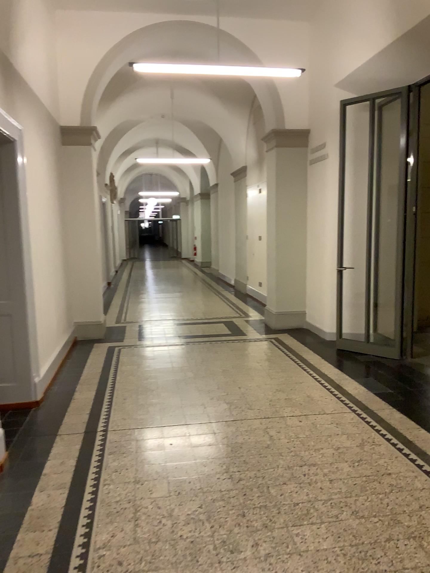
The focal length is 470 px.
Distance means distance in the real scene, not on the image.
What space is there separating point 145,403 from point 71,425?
73 cm

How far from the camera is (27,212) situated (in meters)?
4.25

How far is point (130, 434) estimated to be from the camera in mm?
3639

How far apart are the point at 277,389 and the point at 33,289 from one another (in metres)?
2.67

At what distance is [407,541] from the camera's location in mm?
2365

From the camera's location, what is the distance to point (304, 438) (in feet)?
11.5

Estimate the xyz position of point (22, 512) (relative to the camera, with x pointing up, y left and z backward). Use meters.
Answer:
(-1.29, 1.07, -2.63)

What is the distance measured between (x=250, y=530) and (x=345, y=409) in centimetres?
183

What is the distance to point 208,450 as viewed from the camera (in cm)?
336

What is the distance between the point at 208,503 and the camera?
107 inches

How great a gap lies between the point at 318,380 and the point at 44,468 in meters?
2.77

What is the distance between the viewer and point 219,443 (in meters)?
3.47

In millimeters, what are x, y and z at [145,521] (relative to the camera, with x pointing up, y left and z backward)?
(-1303, 370, -2555)

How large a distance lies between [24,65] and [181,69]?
4.85ft

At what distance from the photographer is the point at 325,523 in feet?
8.28

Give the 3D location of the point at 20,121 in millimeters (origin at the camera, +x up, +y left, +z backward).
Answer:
(1354, 1646, -4020)

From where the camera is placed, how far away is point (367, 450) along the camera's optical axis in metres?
3.31
